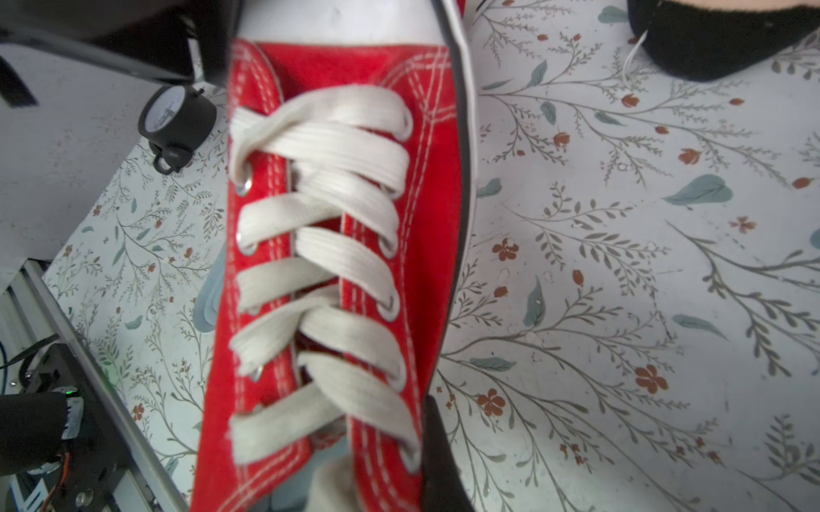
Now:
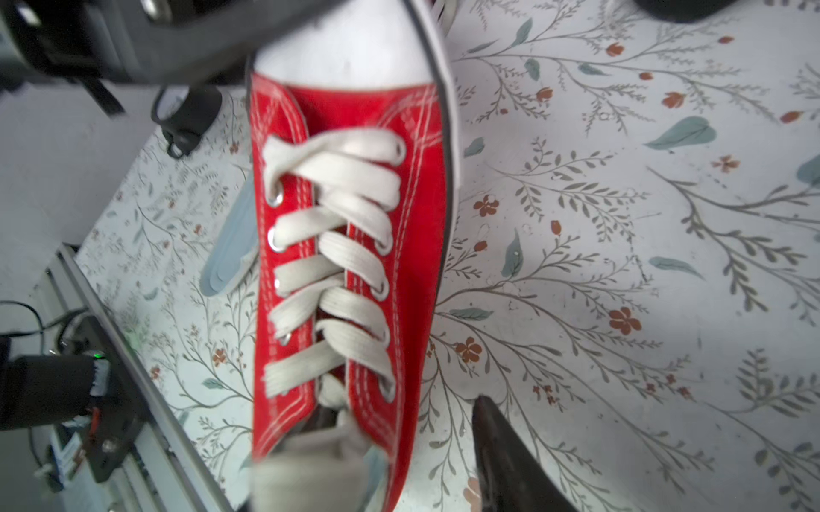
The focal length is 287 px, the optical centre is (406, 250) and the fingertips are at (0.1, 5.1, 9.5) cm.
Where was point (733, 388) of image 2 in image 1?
[762, 454]
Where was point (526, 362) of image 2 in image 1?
[552, 418]
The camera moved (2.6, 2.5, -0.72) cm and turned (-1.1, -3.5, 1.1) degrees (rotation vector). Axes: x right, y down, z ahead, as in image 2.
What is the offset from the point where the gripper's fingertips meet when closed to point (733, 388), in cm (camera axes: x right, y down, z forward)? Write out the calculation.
In image 1: (762, 454)
Lens distortion: small
Without the rotation = (762, 454) rotated by (1.1, 3.5, -1.1) degrees = (809, 455)
Parallax in x = 809 − 733 = 76 px
Pixels from centre = 809 − 406 = 403 px
Depth = (focal length × move right − pixels from centre × move ahead) / parallax = (287 × 2.6 − 403 × (-0.72)) / 76 = (746.2 − (-290.16)) / 76 = 1036.36 / 76 = 13.6 cm
Right of the camera ≈ 15.6 cm
Down from the camera ≈ 6.2 cm
Offset = (right, down, depth) − fingertips = (15.6, 6.2, 13.6) − (0.1, 5.1, 9.5) = (15.5, 1.1, 4.1) cm
Between the fingers? no
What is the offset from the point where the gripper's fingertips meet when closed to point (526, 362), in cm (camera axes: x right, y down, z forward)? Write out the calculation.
In image 1: (552, 418)
Lens distortion: small
Without the rotation = (552, 418) rotated by (1.1, 3.5, -1.1) degrees = (576, 413)
Parallax in y = 413 − 362 = 51 px
Pixels from centre = 413 − 250 = 163 px
Depth = (focal length × move down − pixels from centre × move ahead) / parallax = (287 × 2.5 − 163 × (-0.72)) / 51 = (717.5 − (-117.36)) / 51 = 834.86 / 51 = 16.4 cm
Right of the camera ≈ 6.9 cm
Down from the camera ≈ 5.9 cm
Offset = (right, down, depth) − fingertips = (6.9, 5.9, 16.4) − (0.1, 5.1, 9.5) = (6.8, 0.8, 6.9) cm
Between the fingers? no
